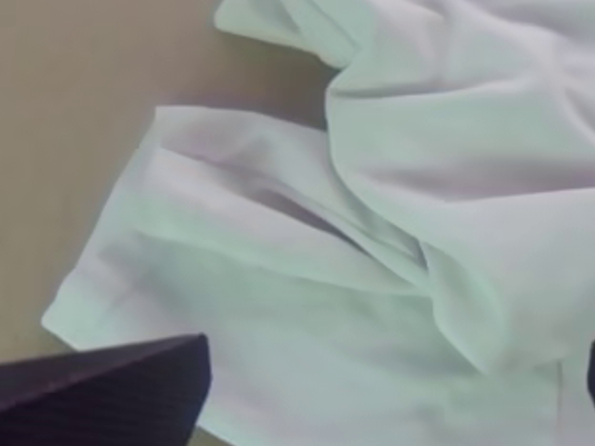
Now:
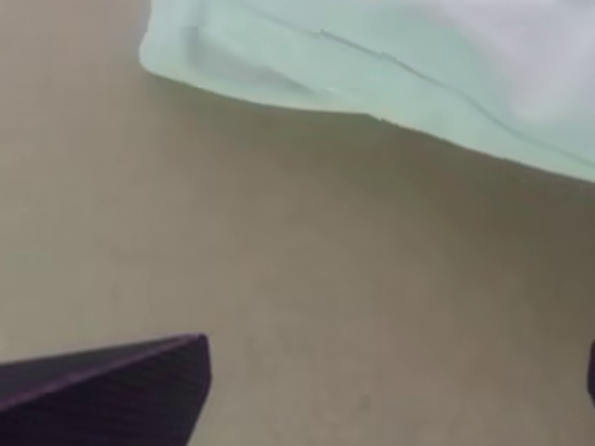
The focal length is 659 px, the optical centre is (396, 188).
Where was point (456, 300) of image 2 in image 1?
hidden
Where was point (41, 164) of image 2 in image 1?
[131, 100]
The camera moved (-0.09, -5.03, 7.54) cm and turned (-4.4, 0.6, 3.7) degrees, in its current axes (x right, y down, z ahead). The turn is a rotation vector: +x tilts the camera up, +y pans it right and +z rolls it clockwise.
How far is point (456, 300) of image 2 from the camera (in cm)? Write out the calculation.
Same point in image 1: hidden, so can't triangulate
Estimated depth ≈ 22.9 cm
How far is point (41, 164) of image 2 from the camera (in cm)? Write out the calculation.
Same point in image 1: (131, 100)
Lens distortion: too large to triangulate
Estimated depth ≈ 23.4 cm
